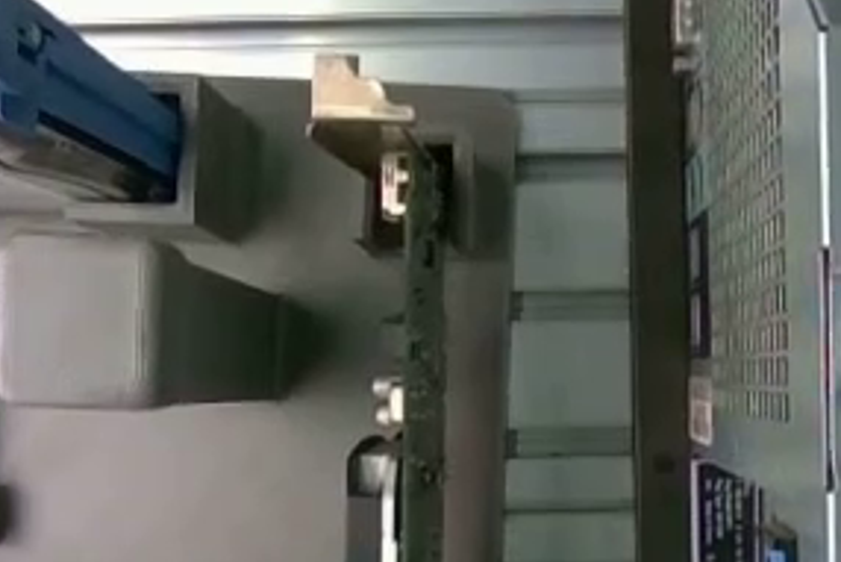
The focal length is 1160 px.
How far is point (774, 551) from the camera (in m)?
0.195
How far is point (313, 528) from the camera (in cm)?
33.3
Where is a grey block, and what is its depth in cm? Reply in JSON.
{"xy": [104, 322], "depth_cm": 19.1}
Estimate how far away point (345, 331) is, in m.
0.332
